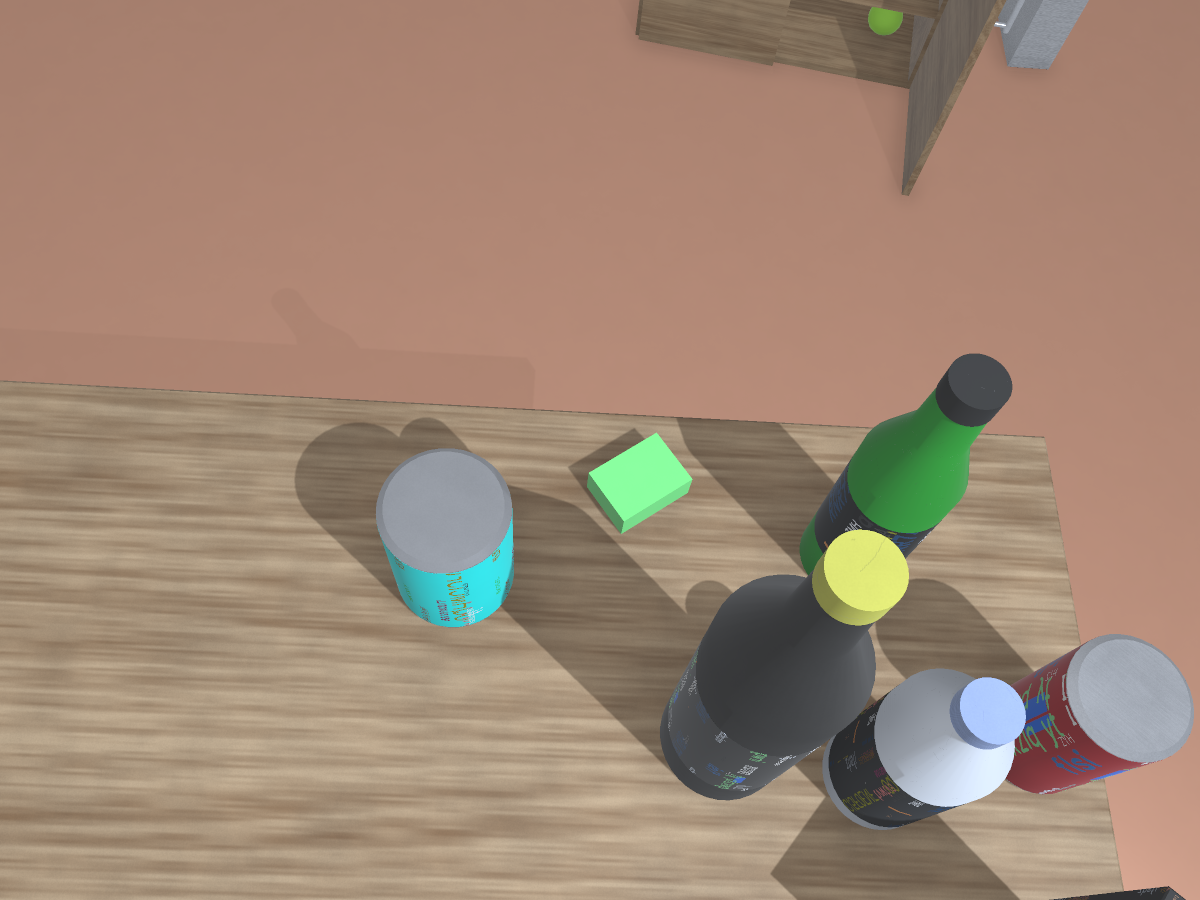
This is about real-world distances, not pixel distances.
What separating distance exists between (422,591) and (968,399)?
12.18 inches

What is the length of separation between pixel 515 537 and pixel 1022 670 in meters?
0.333

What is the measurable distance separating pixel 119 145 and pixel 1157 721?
200.2 cm

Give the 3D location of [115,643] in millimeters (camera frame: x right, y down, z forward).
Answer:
(-294, 117, 639)

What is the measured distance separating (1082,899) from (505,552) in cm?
34.6

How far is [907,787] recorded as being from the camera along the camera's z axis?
520mm

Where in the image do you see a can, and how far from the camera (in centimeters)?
(448, 535), 56.6 centimeters

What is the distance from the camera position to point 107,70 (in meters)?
2.059

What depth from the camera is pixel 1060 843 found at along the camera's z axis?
24.52 inches

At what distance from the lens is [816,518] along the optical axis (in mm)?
656

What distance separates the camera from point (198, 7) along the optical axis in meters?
2.147

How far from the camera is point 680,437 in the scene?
72.4 cm

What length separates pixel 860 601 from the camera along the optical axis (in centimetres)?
36.2

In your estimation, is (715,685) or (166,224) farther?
(166,224)

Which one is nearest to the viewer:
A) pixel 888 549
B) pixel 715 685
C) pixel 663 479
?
pixel 888 549

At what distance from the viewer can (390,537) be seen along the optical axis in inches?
22.18

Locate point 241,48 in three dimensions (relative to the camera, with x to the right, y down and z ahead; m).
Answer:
(-0.716, -0.802, 2.106)

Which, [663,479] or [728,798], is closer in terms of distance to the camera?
[728,798]
